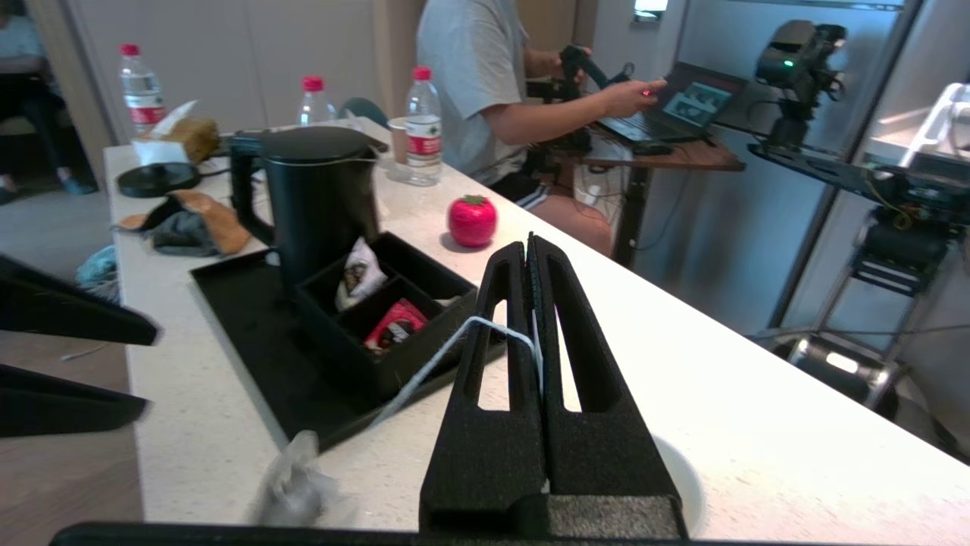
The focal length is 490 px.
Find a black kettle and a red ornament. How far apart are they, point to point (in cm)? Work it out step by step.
Black kettle: pixel (318, 158), depth ≈ 51.2 cm
Red ornament: pixel (473, 217), depth ≈ 70.7 cm
Gap across the image ≈ 16.1 cm
Depth gap = 70.7 - 51.2 = 19.5 cm
Total distance = √(gap across the image² + depth gap²) = √(16.1² + 19.5²) = 25.3 cm
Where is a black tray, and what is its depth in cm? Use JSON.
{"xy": [311, 399], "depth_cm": 46.8}
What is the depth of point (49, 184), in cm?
311.5
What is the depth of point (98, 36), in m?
1.69
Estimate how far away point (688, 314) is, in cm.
60.1
